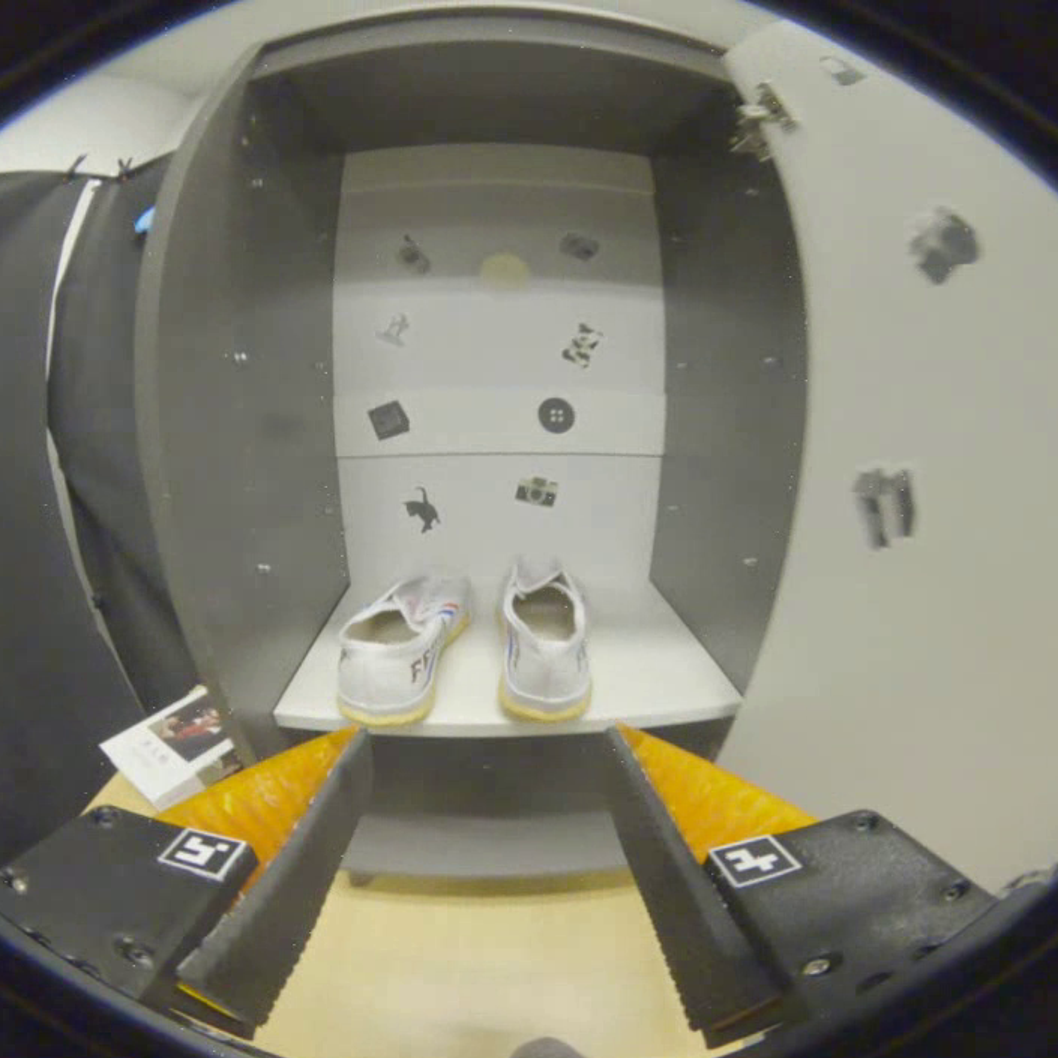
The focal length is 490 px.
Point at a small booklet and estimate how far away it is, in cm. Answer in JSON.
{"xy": [174, 755], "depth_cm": 48.3}
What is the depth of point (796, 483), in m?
0.254
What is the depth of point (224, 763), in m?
0.502
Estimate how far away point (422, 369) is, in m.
0.468
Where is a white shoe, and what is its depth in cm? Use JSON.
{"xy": [548, 665], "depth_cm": 30.9}
